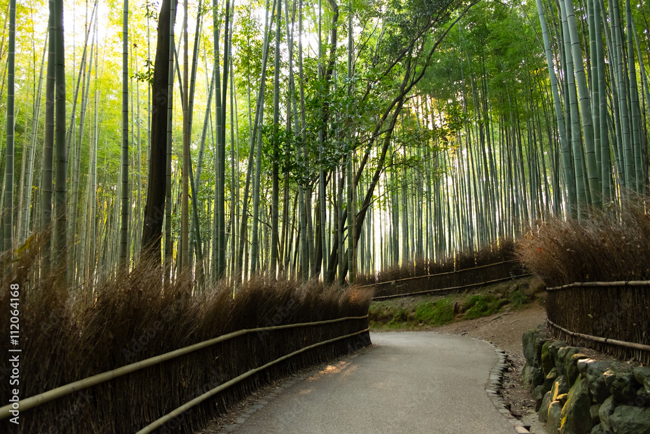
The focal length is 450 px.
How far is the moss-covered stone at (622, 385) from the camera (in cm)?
204.3
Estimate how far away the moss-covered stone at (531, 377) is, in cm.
368.0
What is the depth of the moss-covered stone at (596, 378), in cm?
222.3
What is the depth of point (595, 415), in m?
2.203
